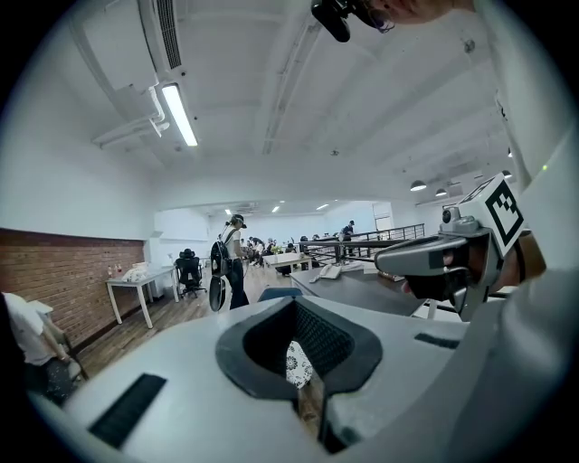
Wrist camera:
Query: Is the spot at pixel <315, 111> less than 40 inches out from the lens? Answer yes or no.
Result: No
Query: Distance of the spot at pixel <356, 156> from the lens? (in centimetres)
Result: 374.8 centimetres
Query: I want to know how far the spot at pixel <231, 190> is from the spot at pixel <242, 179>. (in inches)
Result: 15.5 inches
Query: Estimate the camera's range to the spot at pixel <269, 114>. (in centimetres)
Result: 207.1 centimetres
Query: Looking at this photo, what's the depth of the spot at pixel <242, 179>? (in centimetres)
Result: 311.2 centimetres
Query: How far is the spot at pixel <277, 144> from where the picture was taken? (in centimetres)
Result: 311.4 centimetres
